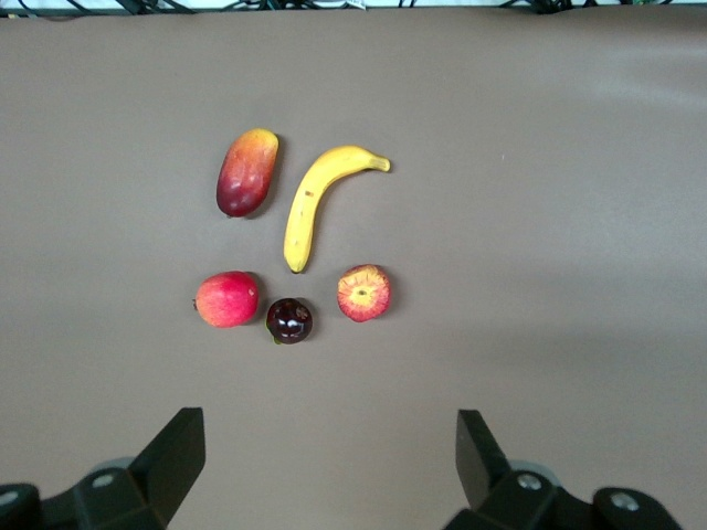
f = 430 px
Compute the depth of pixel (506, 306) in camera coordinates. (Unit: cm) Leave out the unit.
56.3
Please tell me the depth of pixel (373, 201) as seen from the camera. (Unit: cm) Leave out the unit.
57.6
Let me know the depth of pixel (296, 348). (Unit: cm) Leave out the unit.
59.9
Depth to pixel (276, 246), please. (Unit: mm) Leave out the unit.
595
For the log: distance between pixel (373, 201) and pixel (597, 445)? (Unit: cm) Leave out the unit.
43.7
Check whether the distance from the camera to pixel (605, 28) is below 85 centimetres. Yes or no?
Yes.
